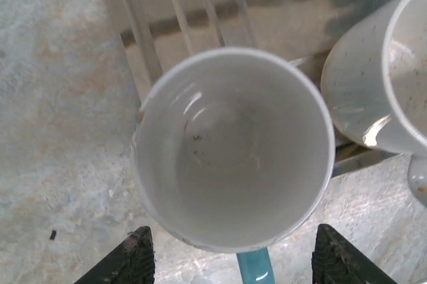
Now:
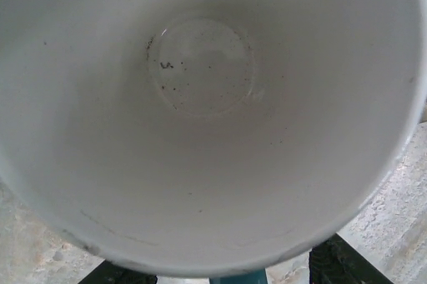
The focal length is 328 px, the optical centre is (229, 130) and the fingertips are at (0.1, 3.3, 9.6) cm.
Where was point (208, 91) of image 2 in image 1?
[225, 152]
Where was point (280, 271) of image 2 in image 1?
[285, 280]
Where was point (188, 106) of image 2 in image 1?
[212, 163]
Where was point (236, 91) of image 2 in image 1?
[243, 151]
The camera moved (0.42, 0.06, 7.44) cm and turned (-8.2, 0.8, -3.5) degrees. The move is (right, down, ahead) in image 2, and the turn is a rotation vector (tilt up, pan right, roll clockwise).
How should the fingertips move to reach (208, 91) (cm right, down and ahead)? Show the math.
Same point in image 1: (225, 152)
Lens distortion: small, but there's too little parallax to triangulate reliably
Depth by eye: about 15.1 cm
Right of the camera = (x - centre x) * depth / focal length = (208 - 229) * 15.1 / 328 = -1.0 cm
Down from the camera = (y - centre y) * depth / focal length = (91 - 130) * 15.1 / 328 = -1.8 cm
From the fingertips = (right, down, depth) - fingertips = (-1.0, -1.8, 15.1) - (0.1, 3.3, 9.6) = (-1.1, -5.1, 5.5) cm
Between the fingers? no
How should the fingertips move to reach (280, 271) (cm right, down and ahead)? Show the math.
Same point in image 1: (285, 280)
Lens distortion: small
With the camera's turn undone = (285, 280) rotated by (8.2, -0.8, 3.5) degrees = (270, 229)
Disparity in y = 229 - 271 = -42 px
Pixels from centre = 229 - 130 = 99 px
Depth = (focal length * move down - pixels from centre * move ahead) / disparity = (328 * 0.06 - 99 * 7.44) / (-42) = (19.68 - 736.56) / (-42) = -716.88 / (-42) = 17.1 cm
Right of the camera = (x - centre x) * depth / focal length = (280 - 229) * 17.1 / 328 = 2.7 cm
Down from the camera = (y - centre y) * depth / focal length = (271 - 130) * 17.1 / 328 = 7.4 cm
From the fingertips = (right, down, depth) - fingertips = (2.7, 7.4, 17.1) - (0.1, 3.3, 9.6) = (2.6, 4.1, 7.5) cm
Between the fingers? no
